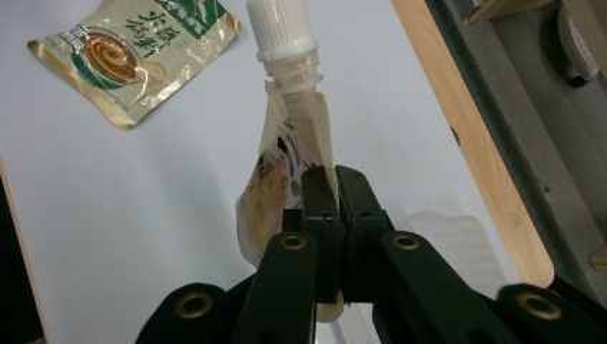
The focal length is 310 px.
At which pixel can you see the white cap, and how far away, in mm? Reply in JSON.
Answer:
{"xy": [282, 23], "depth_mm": 87}

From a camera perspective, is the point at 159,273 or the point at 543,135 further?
the point at 543,135

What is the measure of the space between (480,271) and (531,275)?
19.6 centimetres

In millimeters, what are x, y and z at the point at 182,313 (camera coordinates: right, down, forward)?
(-21, 25, 54)

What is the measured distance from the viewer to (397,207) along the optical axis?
37.9 cm

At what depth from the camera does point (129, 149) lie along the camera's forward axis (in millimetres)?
310

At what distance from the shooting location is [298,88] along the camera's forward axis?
92 millimetres

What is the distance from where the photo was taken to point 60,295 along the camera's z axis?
0.872 ft

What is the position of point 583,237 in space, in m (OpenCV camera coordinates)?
(1.168, 0.274, 1.287)

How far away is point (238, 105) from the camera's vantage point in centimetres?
35.3

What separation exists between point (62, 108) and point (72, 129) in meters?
0.02

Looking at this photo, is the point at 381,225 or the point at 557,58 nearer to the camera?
the point at 381,225

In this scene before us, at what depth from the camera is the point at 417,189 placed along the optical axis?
394 mm

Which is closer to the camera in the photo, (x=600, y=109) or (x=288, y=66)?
(x=288, y=66)

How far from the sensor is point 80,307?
268 millimetres

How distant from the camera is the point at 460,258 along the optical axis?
0.33 m

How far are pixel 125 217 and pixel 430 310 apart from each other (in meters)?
0.31

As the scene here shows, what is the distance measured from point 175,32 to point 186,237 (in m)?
0.23
